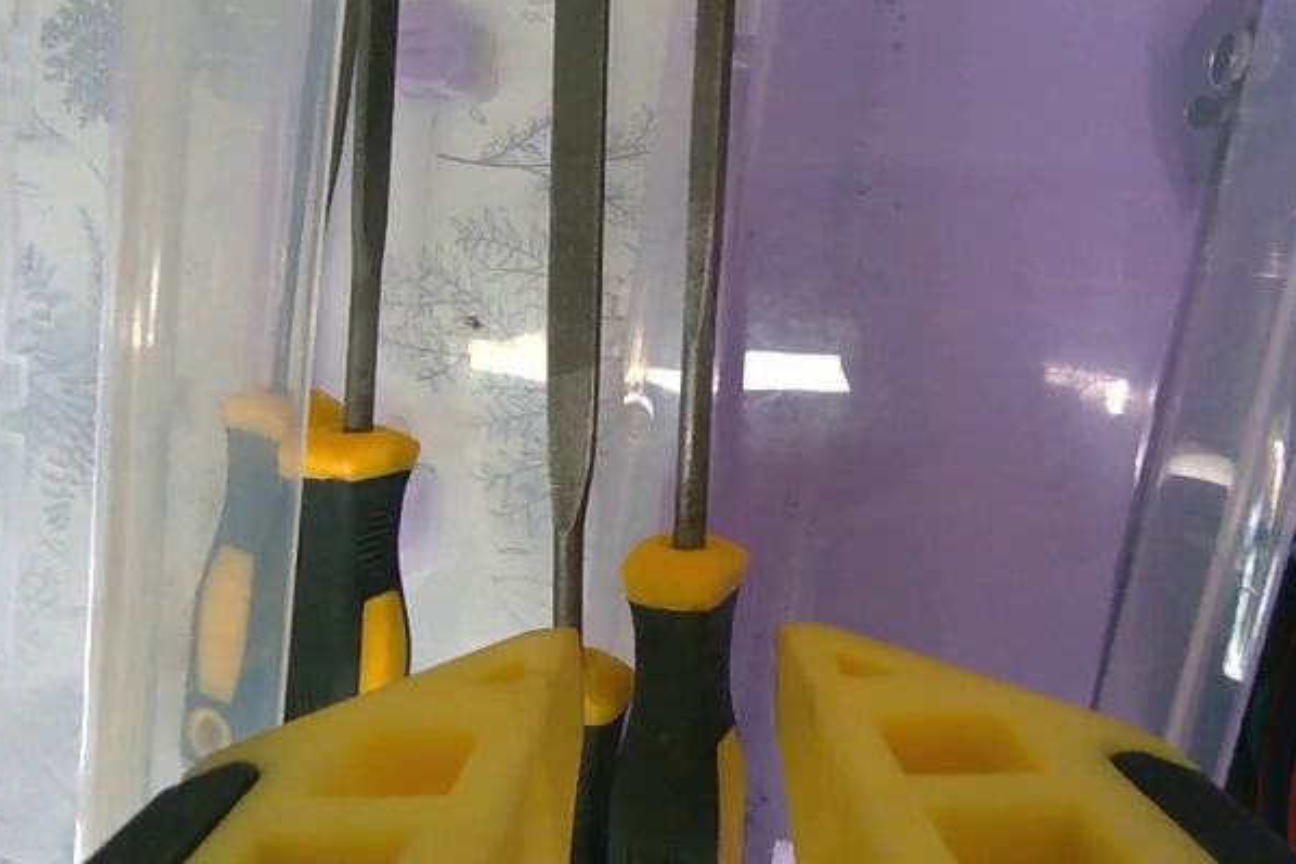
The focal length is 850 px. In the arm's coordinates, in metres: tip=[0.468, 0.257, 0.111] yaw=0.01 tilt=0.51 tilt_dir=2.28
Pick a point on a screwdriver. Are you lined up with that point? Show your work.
Screwdriver: at (679, 771)
Where the gripper would land: (695, 647)
Gap right in the picture ~ -0.002 m
Gap up in the picture ~ -0.015 m
Picture right, in the arm's axes = (cos(yaw), sin(yaw)) = (cos(0.01), sin(0.01)) = (1.000, 0.010)
Picture up, in the arm's axes = (-sin(yaw), cos(yaw)) = (-0.010, 1.000)
Move = gap right * picture right + gap up * picture up = -0.002 * (1.000, 0.010) + (-0.015) * (-0.010, 1.000) = (-0.002, -0.015) m
Goal = tip + move = (0.468, 0.257) + (-0.002, -0.015) = (0.466, 0.242) m
Distance to move = sqrt((-0.002)**2 + (-0.015)**2) = 0.015 m
Lined up (within 0.02 m)? 0.015 < 0.02, so yes
